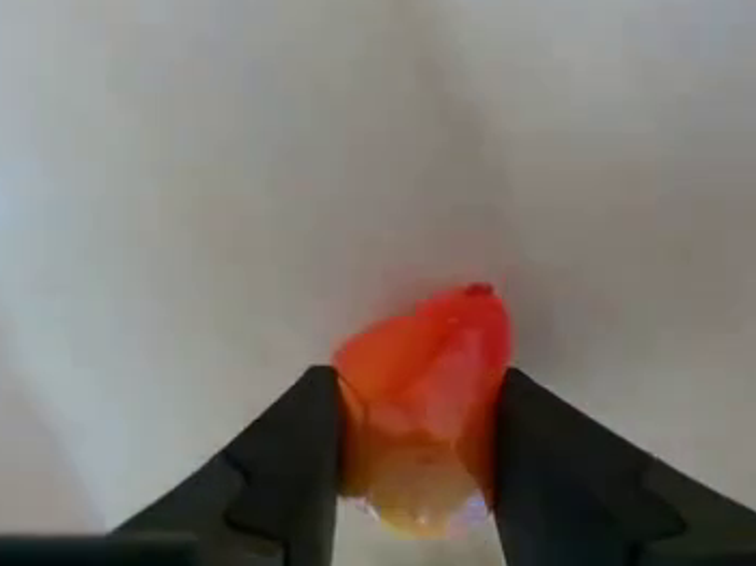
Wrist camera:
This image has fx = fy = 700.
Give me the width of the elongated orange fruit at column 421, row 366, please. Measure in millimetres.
20 mm
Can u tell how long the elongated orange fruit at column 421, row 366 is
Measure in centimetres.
3 cm
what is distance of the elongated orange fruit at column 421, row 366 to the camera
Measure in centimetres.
9 cm
